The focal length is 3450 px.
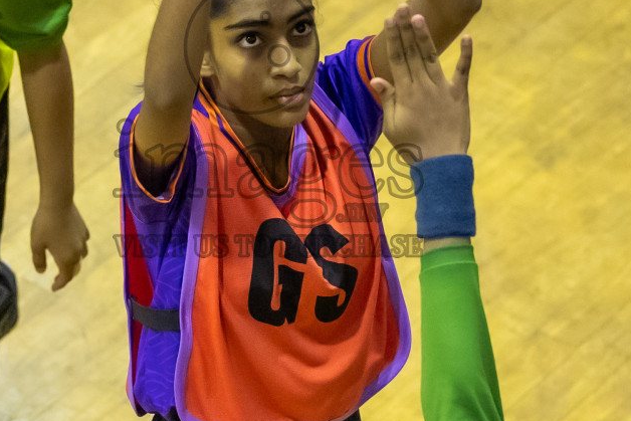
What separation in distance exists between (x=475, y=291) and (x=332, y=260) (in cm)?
88

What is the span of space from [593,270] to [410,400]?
665 millimetres

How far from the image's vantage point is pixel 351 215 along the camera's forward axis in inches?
189

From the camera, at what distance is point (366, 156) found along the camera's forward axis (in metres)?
5.06

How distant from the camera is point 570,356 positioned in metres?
7.56

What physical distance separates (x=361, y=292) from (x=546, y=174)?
360 cm

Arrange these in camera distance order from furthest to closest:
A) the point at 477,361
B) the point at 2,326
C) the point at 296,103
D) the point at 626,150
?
1. the point at 626,150
2. the point at 2,326
3. the point at 296,103
4. the point at 477,361

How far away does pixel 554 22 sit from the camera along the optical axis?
29.7 ft

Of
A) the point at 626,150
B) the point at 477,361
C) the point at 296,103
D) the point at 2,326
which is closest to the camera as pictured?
the point at 477,361

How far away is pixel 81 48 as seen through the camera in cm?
891

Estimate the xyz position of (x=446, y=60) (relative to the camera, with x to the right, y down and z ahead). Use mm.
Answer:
(317, -361, 8318)

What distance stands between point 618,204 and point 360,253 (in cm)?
349

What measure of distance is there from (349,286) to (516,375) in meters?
2.80

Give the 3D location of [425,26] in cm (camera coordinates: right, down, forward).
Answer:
(13, -21, 399)

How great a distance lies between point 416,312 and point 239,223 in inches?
123

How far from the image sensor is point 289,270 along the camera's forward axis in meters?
4.68

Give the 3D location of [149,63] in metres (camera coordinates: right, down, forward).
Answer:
(-0.22, -0.19, 4.51)

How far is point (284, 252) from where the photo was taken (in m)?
4.69

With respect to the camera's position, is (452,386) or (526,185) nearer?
(452,386)

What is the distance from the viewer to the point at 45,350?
7.65 meters

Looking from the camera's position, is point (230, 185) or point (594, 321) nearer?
point (230, 185)

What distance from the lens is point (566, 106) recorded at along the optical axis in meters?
8.65

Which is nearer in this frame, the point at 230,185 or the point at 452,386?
the point at 452,386
